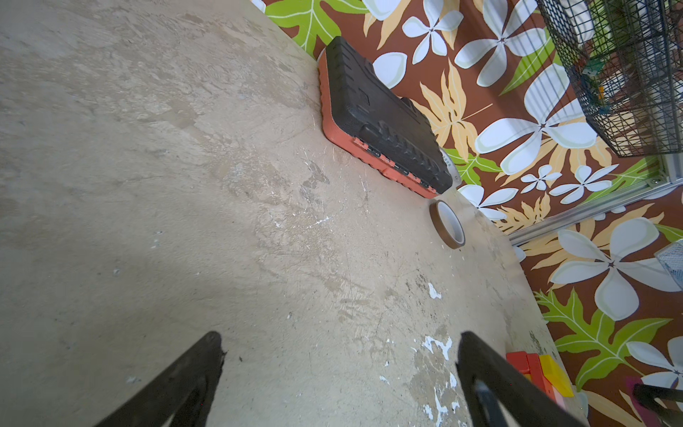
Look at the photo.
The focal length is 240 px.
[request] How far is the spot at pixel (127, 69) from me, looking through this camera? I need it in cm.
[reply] Roughly 18.8 cm from the viewpoint.
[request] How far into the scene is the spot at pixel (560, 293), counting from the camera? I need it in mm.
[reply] The depth is 705 mm.
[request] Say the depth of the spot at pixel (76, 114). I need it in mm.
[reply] About 153 mm from the camera.
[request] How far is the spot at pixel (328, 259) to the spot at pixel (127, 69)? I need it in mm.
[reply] Somewhere around 222 mm.
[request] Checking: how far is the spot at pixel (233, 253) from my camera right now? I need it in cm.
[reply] Around 17.9 cm.
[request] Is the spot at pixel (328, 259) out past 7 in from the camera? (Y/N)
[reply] Y.
